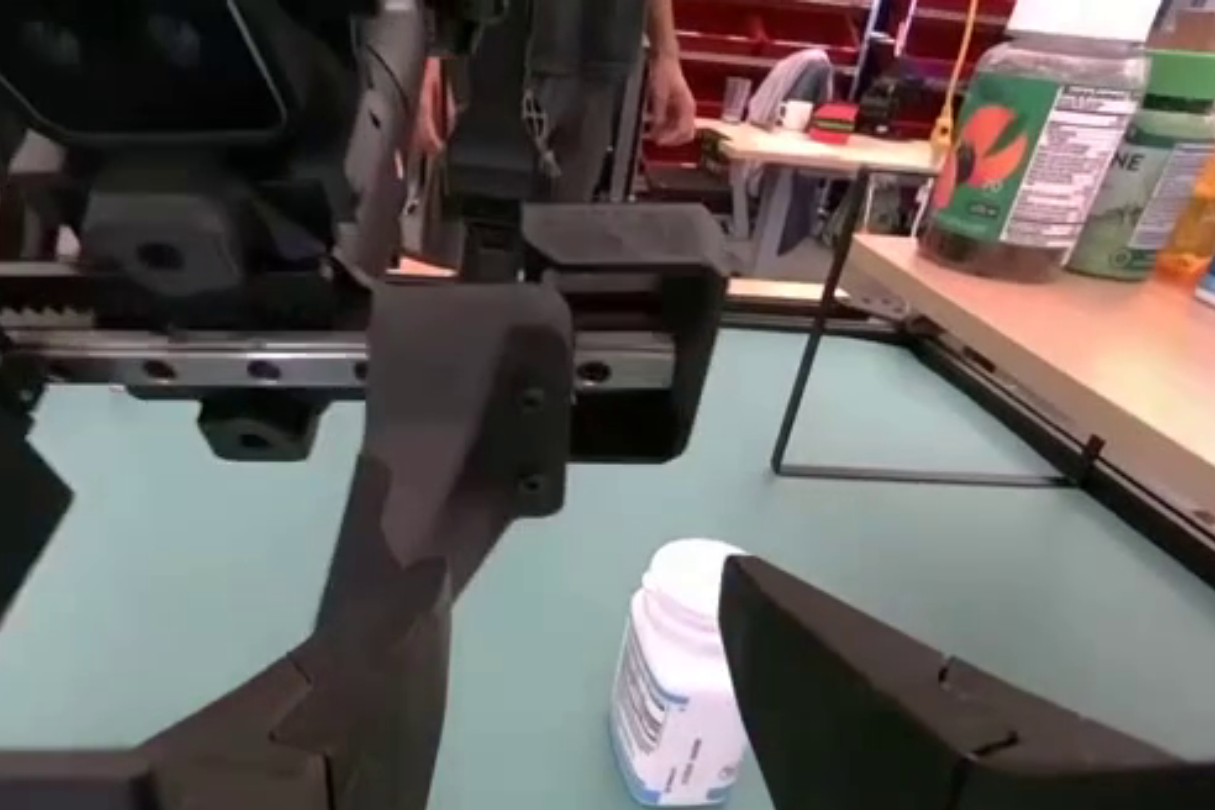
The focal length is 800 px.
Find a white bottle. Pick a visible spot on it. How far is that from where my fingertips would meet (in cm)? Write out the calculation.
Where the fingertips would meet: at (585, 584), depth: about 10.9 cm
White bottle: at (677, 727), depth: about 25.0 cm
Forward = object depth - fingertip depth = 25.0 - 10.9 = 14.1 cm
Right of the fingertips: about 4.3 cm
Down from the fingertips: about 6.9 cm
Straight-line distance = sqrt(forward^2 + right^2 + down^2) = sqrt(14.1^2 + 4.3^2 + 6.9^2) = 16.3 cm
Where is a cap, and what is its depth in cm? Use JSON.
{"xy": [1191, 75], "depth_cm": 33.2}
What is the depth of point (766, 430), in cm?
52.3
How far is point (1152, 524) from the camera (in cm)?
45.1
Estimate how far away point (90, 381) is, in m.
0.15
